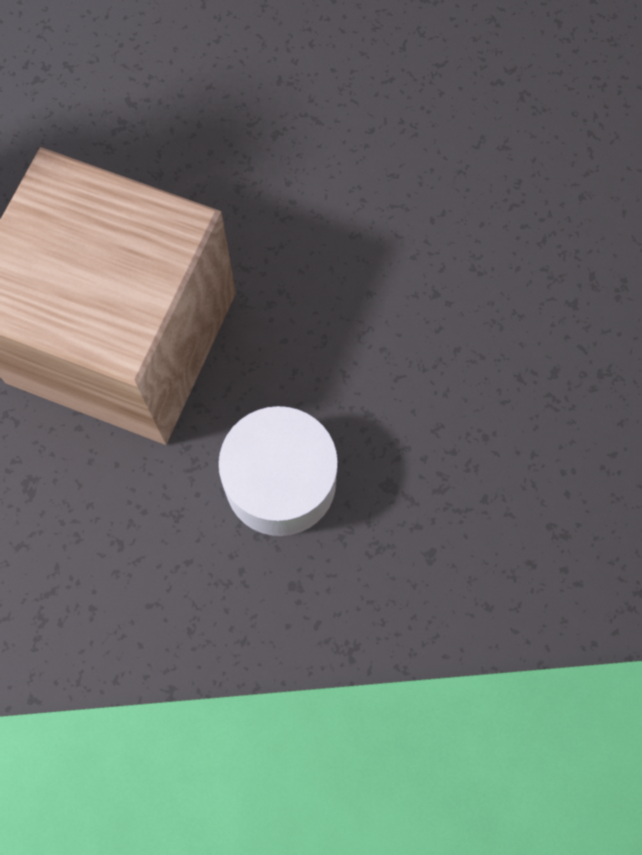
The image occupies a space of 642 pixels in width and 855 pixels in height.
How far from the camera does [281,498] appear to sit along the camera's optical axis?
31.8cm

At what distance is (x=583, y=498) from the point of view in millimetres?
343

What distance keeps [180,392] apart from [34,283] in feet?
0.20

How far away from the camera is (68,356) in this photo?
0.964 feet

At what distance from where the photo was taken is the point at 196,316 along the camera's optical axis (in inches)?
12.77

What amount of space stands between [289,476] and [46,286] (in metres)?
0.09

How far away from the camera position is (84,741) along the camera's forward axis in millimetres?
317

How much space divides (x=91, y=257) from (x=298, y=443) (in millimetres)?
84

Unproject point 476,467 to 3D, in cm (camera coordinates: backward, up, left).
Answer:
(-34.6, -1.4, -5.2)

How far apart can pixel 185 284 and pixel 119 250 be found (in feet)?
0.07

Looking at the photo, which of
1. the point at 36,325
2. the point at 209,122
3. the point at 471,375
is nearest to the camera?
the point at 36,325

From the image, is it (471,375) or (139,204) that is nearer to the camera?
(139,204)

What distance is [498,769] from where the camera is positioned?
0.32 meters

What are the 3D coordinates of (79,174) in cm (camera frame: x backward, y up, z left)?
(-31.1, 7.6, 7.3)

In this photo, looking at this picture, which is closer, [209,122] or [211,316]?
[211,316]

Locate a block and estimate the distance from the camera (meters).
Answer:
[109,293], 0.299 meters

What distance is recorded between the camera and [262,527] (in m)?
0.33

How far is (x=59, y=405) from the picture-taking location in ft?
1.16
